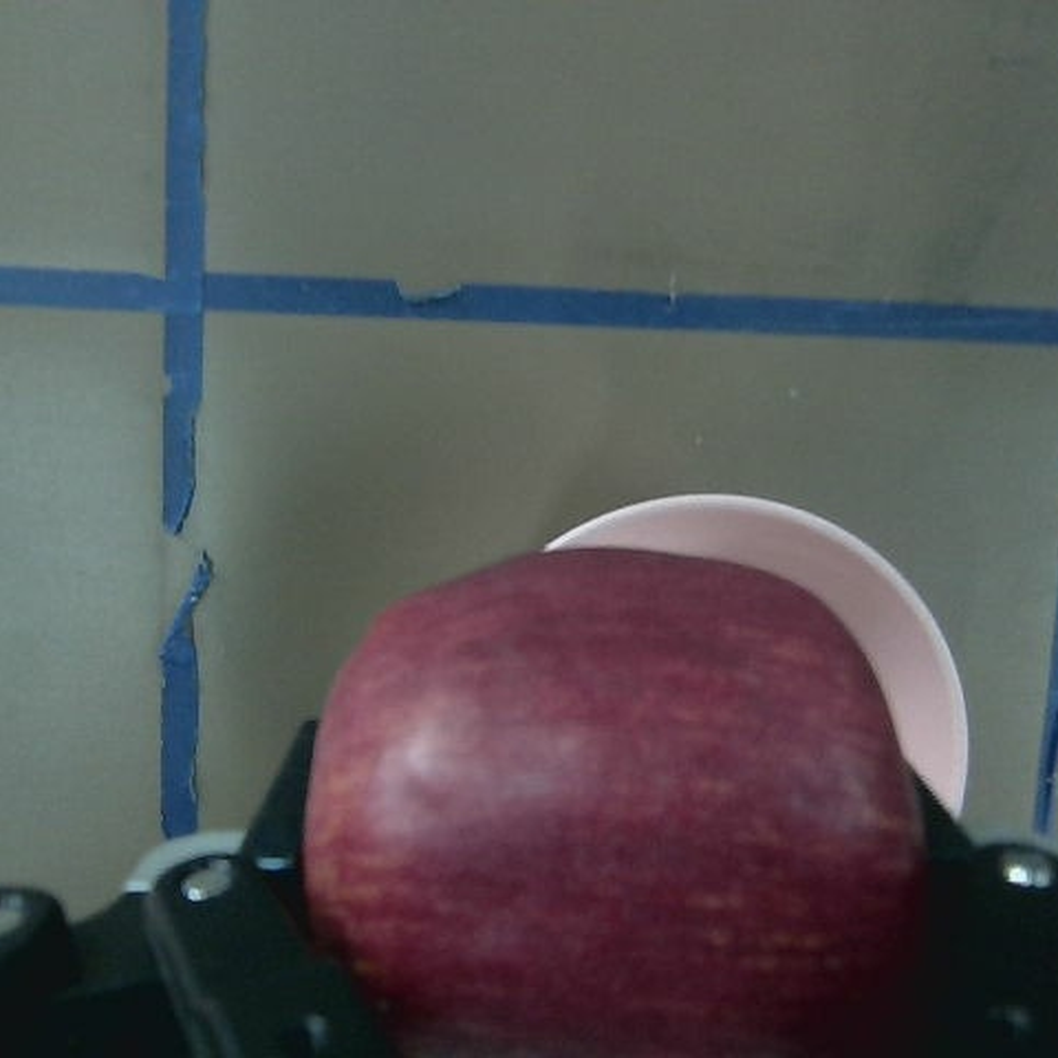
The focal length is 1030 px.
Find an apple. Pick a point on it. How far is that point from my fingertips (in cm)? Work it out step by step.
Where the fingertips would meet: at (583, 775), depth ~ 15.9 cm
Apple: at (611, 810), depth ~ 10.1 cm
Ahead = object depth - fingertip depth = 10.1 - 15.9 = -5.8 cm
Right of the fingertips ~ -0.1 cm
Down from the fingertips ~ -1.1 cm
Distance = sqrt(ahead**2 + right**2 + down**2) = sqrt((-5.8)**2 + (-0.1)**2 + (-1.1)**2) = 5.9 cm
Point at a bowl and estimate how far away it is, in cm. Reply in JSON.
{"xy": [748, 530], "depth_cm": 23.1}
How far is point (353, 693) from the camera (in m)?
0.118
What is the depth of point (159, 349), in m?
0.263
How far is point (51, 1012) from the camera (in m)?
0.098
